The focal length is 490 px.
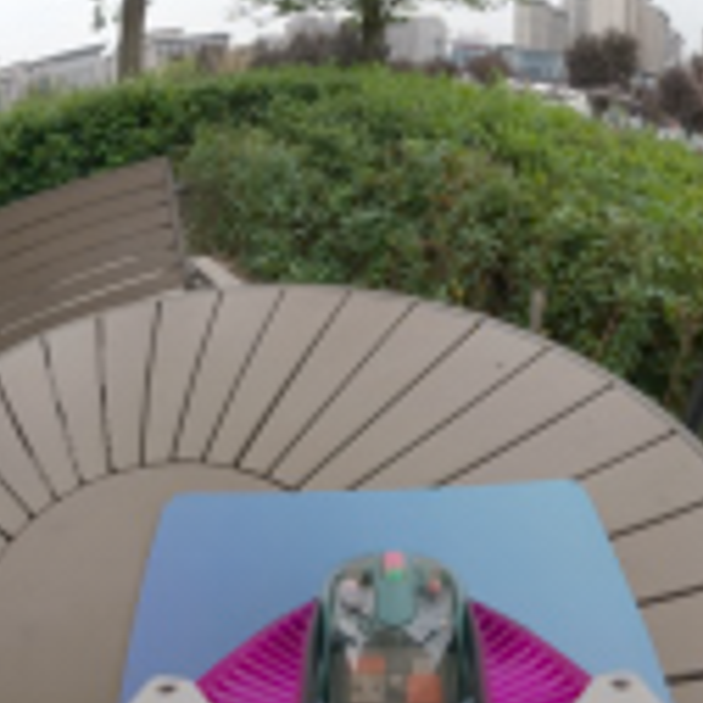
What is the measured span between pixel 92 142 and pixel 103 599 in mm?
3306

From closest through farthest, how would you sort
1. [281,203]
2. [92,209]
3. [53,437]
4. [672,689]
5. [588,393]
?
1. [672,689]
2. [53,437]
3. [588,393]
4. [92,209]
5. [281,203]

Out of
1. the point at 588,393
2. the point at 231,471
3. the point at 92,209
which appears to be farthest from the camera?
the point at 92,209

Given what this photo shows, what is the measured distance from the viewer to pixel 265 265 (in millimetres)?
2346

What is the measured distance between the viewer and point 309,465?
0.31m

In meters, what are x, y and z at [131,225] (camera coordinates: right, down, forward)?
(-0.454, -0.270, 0.911)

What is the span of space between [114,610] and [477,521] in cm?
21.1

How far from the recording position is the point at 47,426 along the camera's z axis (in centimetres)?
34.4

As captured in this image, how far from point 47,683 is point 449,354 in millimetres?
391

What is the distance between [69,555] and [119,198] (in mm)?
847

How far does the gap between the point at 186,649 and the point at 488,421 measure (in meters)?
0.25

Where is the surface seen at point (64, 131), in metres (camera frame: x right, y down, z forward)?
(-1.859, -1.484, 2.468)

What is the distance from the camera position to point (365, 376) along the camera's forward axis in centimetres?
39.3

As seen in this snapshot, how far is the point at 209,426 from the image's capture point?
34.1 cm

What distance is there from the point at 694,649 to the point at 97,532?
1.160 ft

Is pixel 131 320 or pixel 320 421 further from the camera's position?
pixel 131 320

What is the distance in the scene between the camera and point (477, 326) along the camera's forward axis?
471 mm

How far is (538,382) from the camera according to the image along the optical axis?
1.262 feet

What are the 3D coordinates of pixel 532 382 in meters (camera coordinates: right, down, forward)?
(0.149, 0.023, 0.385)

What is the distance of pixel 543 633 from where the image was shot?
0.641ft

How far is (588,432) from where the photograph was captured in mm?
329

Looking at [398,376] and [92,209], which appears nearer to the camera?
[398,376]

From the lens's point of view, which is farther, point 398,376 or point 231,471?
point 398,376
